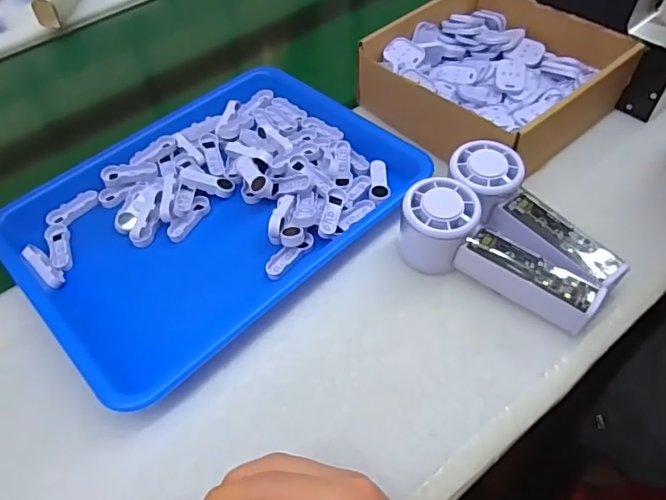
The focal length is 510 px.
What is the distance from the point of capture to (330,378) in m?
0.371

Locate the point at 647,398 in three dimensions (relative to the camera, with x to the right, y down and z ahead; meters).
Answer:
(0.276, 0.131, 0.467)

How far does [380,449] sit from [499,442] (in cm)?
7.7

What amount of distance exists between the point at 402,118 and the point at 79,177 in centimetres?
32.2

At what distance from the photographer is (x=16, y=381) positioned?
366mm

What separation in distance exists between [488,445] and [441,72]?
386 millimetres

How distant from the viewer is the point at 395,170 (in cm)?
48.4

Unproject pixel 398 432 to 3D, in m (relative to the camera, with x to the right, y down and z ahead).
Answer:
(0.043, 0.121, 0.344)

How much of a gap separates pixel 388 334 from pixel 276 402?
97 millimetres

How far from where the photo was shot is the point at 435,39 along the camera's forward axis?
0.564m

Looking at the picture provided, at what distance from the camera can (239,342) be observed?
1.284ft

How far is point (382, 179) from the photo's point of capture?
0.478 meters

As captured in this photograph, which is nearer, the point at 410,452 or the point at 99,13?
the point at 410,452

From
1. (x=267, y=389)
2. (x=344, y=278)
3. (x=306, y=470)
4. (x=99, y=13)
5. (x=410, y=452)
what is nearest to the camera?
(x=306, y=470)

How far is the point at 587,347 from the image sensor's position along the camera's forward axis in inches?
14.84

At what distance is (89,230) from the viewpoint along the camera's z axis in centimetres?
46.4

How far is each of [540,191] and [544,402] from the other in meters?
0.200

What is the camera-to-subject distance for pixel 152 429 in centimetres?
34.7

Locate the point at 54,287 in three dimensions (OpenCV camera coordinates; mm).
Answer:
(-230, 31, 414)

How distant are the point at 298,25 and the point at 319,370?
2.787 feet

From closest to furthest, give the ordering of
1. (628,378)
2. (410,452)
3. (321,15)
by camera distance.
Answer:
1. (410,452)
2. (628,378)
3. (321,15)

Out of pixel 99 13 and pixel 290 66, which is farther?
pixel 290 66

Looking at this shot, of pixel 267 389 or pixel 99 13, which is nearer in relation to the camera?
pixel 267 389
